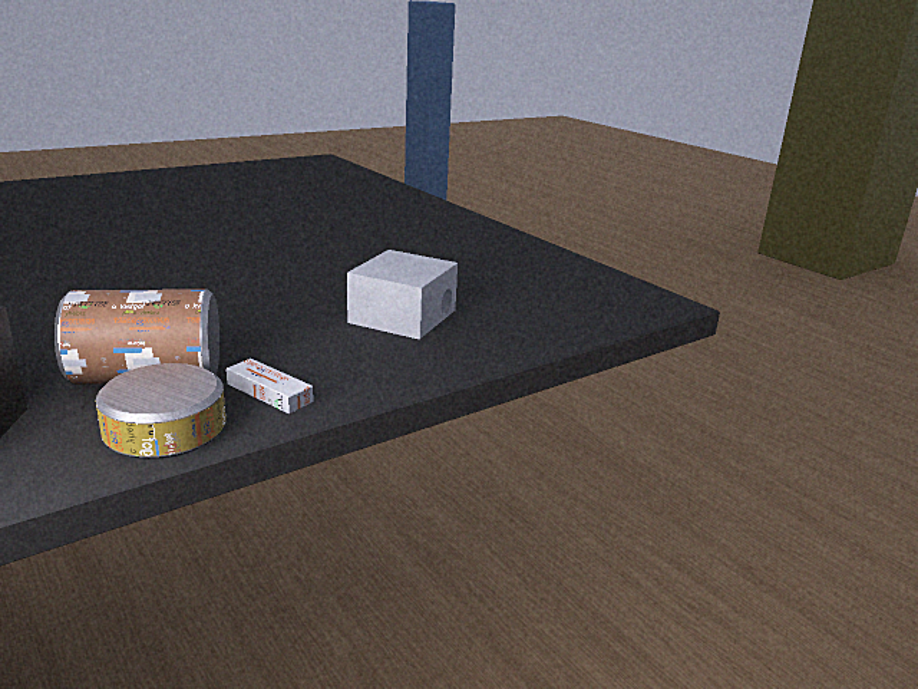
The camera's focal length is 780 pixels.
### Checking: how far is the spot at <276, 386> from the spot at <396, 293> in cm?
approximately 16.8 cm

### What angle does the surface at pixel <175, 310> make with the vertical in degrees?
approximately 56°

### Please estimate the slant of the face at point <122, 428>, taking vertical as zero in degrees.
approximately 1°

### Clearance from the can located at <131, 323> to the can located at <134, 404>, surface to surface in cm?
approximately 0.5 cm

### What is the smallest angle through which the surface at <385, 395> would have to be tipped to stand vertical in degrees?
approximately 90°

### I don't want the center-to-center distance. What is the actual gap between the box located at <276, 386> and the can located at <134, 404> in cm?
approximately 3.1 cm

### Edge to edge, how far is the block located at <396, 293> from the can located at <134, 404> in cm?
approximately 19.2 cm

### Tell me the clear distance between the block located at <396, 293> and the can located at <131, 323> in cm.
approximately 13.2 cm

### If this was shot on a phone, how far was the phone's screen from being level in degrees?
approximately 65°

